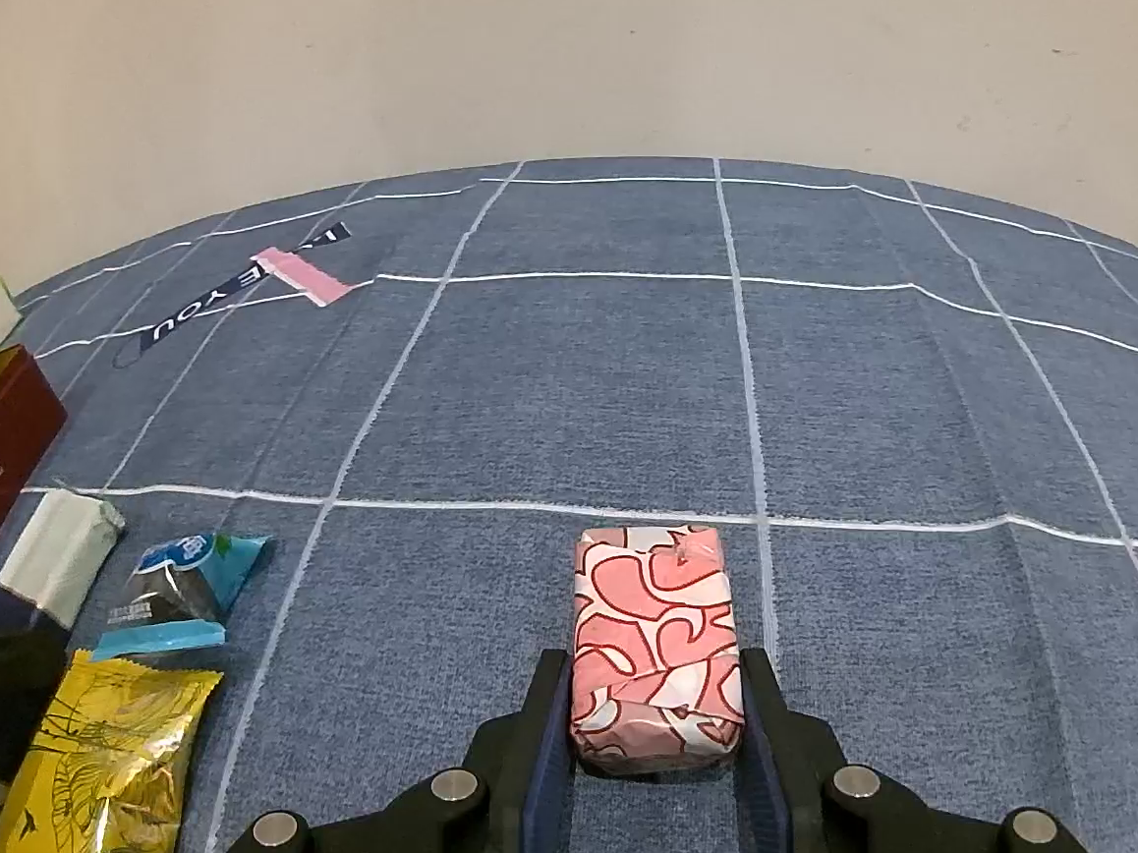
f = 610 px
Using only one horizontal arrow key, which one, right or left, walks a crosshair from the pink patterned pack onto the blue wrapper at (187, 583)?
left
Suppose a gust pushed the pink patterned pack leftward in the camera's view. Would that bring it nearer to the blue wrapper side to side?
yes
